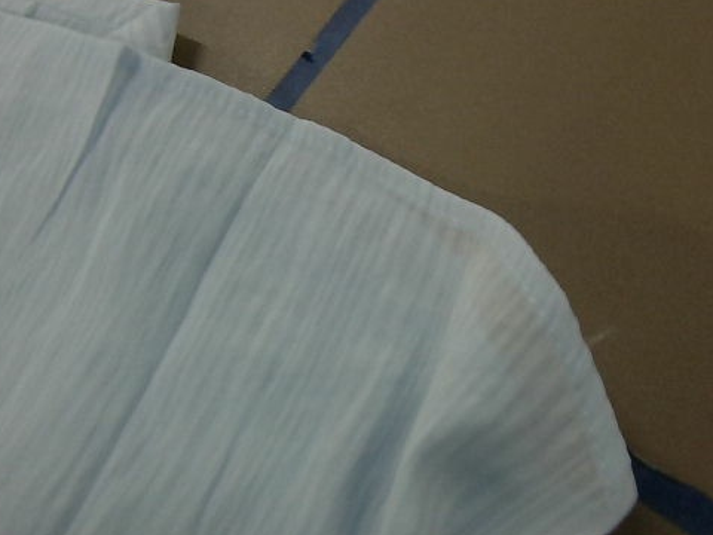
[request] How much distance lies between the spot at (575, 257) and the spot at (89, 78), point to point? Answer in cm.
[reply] 16.9
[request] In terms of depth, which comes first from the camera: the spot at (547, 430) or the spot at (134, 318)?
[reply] spot at (547, 430)
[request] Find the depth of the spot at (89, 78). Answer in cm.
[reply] 23.2
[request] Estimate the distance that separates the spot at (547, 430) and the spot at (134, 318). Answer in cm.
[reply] 11.8
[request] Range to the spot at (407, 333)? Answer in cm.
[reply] 18.1
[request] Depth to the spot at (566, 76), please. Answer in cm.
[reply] 19.8
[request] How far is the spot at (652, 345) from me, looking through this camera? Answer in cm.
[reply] 16.9
